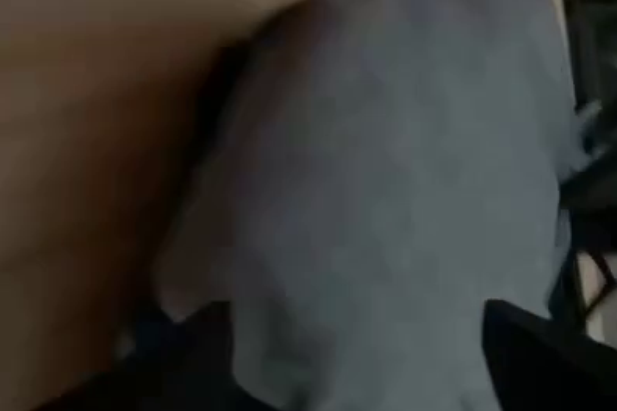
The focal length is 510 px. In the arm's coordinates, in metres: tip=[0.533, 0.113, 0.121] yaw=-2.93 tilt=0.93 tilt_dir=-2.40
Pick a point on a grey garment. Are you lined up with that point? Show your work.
Grey garment: pixel (370, 221)
Spot straight below the gripper: (280, 314)
Error right in the image ≈ 0.018 m
Error up in the image ≈ 0.024 m
Image right, in the arm's axes = (cos(yaw), sin(yaw)) = (cos(-2.93), sin(-2.93)) = (-0.978, -0.210)
Image up, in the arm's axes = (-sin(yaw), cos(yaw)) = (0.210, -0.978)
Move = error right × image right + error up × image up = 0.018 × (-0.978, -0.210) + 0.024 × (0.210, -0.978) = (-0.013, -0.027) m
Target = tip + move = (0.533, 0.113) + (-0.013, -0.027) = (0.520, 0.086) m
Distance to move = √((-0.013)² + (-0.027)²) = 0.030 m
Lined up (within 0.02 m)? 0.030 ≥ 0.02, so no
